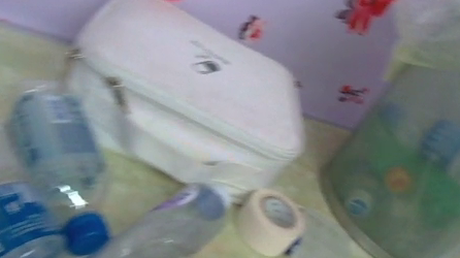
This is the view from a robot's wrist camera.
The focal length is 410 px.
Which side of the frame should the arm head for if it wants to touch the Pocari Sweat bottle at <1, 234>: left or right? -> Left.
If you reflected this image in a mirror held along its side edge, would the reflection show the tape roll at <269, 222> to the left or right of the Pocari Sweat bottle at <1, 234>? -> Left.
With only the camera's flash as light, would the tape roll at <269, 222> receive less flash light than the Pocari Sweat bottle at <1, 234>? -> Yes.
